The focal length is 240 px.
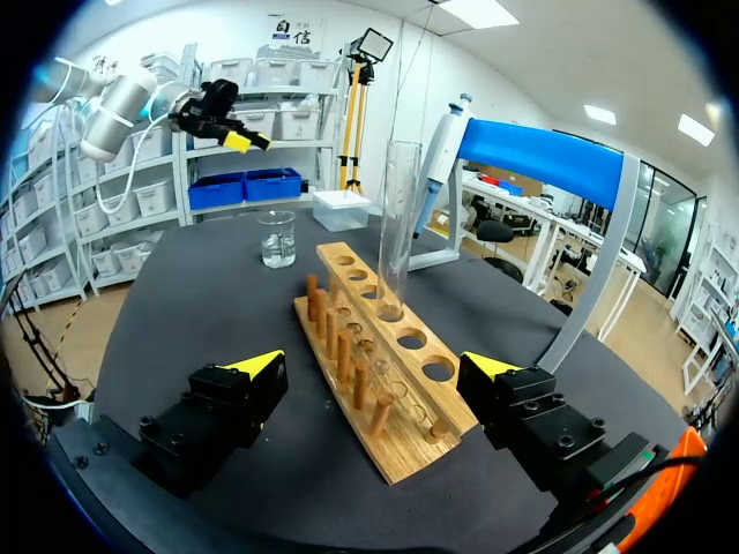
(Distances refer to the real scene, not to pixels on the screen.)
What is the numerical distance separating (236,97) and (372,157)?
7.456 ft

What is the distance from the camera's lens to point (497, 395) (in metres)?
0.068

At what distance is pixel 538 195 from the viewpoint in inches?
114.89

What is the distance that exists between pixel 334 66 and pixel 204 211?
1.406m

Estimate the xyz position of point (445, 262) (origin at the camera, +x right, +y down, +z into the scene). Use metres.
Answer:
(0.137, -0.013, 0.460)

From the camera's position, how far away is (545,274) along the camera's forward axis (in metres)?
2.144

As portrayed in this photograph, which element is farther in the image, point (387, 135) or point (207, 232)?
point (387, 135)

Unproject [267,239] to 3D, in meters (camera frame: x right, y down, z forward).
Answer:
(-0.171, -0.048, 0.361)

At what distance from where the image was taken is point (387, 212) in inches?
6.05

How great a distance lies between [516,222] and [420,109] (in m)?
2.030

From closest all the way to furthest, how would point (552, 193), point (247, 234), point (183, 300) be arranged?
point (183, 300), point (247, 234), point (552, 193)

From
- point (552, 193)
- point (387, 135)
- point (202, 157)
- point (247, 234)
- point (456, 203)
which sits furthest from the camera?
point (552, 193)

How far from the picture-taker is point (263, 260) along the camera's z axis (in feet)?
1.279

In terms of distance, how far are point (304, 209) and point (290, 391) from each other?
1.887 feet

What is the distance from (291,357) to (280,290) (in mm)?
128

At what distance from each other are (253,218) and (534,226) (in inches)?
160.91

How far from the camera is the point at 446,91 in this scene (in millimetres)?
2388

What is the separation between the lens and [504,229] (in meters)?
1.435

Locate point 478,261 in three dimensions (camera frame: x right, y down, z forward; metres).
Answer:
(0.219, -0.017, 0.482)

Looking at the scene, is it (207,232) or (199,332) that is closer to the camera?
(199,332)

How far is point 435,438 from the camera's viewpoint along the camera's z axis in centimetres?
14.8

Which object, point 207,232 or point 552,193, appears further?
point 552,193

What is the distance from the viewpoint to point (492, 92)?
268.9 cm
